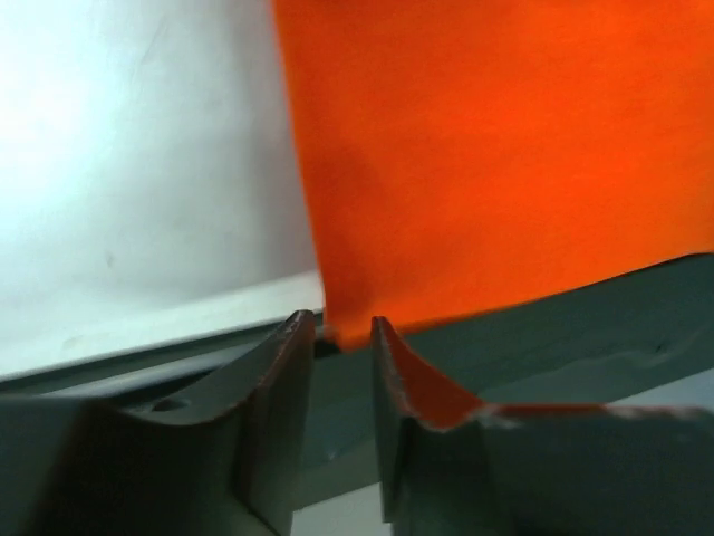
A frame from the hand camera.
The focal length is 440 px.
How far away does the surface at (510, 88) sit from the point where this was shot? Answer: Around 14.0cm.
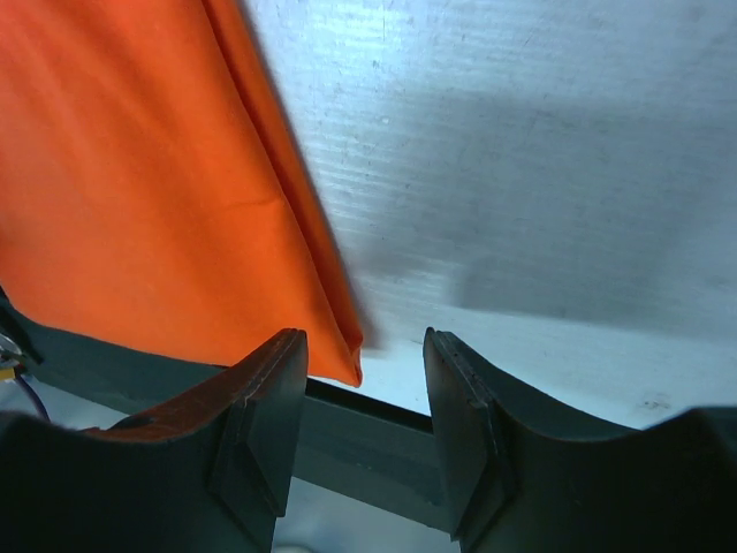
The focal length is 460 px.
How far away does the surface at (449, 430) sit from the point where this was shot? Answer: Around 11.1cm.
